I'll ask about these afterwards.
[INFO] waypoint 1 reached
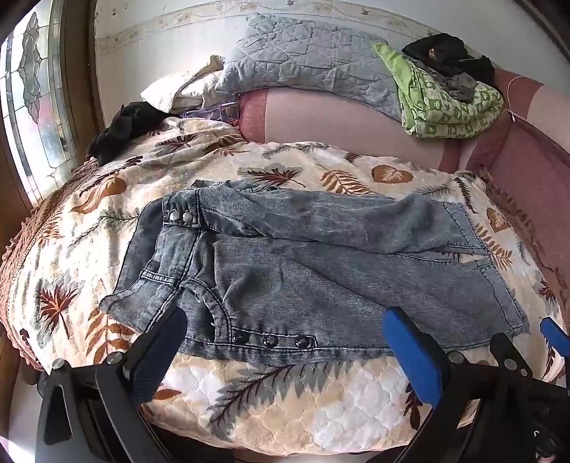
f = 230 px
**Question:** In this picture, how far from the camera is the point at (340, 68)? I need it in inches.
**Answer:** Along the camera's viewing axis, the point at (340, 68) is 21.7 inches out.

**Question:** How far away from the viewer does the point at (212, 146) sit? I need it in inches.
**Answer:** Along the camera's viewing axis, the point at (212, 146) is 23.5 inches out.

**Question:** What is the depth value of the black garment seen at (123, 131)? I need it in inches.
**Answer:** The z-distance from the camera to the black garment seen at (123, 131) is 22.8 inches.

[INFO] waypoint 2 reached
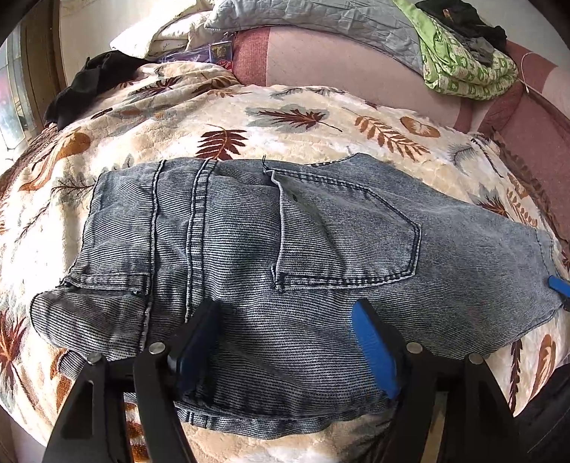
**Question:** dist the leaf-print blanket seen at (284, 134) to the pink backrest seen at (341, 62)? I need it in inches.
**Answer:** In the real scene, the leaf-print blanket seen at (284, 134) and the pink backrest seen at (341, 62) are separated by 15.4 inches, point to point.

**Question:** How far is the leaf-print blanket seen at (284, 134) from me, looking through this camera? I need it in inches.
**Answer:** By my estimate, the leaf-print blanket seen at (284, 134) is 11.8 inches from the camera.

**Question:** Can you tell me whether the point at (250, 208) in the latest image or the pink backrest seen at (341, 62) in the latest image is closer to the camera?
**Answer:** From the camera's viewpoint, the closer of the point at (250, 208) in the latest image and the pink backrest seen at (341, 62) in the latest image is the point at (250, 208) in the latest image.

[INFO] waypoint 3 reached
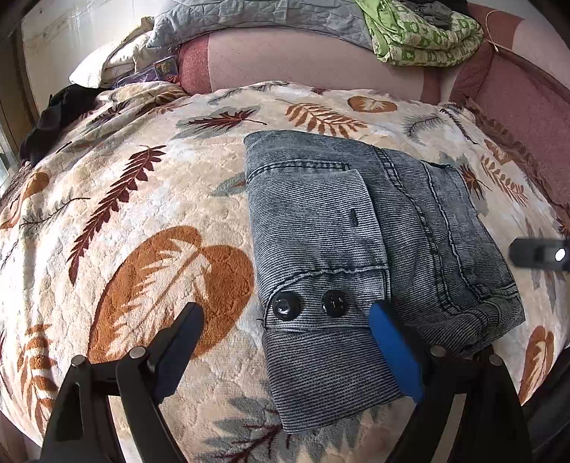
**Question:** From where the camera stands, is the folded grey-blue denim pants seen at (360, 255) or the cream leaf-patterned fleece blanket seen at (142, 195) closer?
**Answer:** In this photo, of the folded grey-blue denim pants seen at (360, 255) and the cream leaf-patterned fleece blanket seen at (142, 195), the one closer to the camera is the folded grey-blue denim pants.

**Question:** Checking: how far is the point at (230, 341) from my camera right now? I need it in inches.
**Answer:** The point at (230, 341) appears at a camera distance of 5.0 inches.

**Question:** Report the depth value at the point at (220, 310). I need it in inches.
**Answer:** Along the camera's viewing axis, the point at (220, 310) is 5.6 inches out.

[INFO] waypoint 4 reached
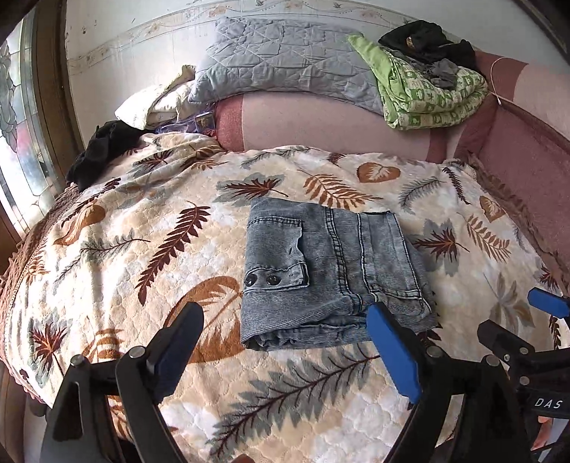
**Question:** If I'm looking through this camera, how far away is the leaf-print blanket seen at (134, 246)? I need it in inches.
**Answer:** The leaf-print blanket seen at (134, 246) appears at a camera distance of 12.9 inches.

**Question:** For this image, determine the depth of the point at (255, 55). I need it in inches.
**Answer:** From the viewpoint of this photo, the point at (255, 55) is 21.0 inches away.

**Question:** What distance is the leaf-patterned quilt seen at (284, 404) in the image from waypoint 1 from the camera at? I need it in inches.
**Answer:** The leaf-patterned quilt seen at (284, 404) in the image from waypoint 1 is at a depth of 7.0 inches.

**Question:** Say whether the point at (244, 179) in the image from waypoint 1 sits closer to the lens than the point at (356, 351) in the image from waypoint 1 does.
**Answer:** No.

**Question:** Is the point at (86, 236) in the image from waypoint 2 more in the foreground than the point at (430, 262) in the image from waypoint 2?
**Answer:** Yes.

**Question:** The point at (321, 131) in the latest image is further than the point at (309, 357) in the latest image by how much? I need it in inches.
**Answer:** The depth gap between the point at (309, 357) in the latest image and the farther point at (321, 131) in the latest image is 17.0 inches.

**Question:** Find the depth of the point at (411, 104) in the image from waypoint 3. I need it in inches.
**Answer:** The z-distance from the camera to the point at (411, 104) in the image from waypoint 3 is 19.0 inches.

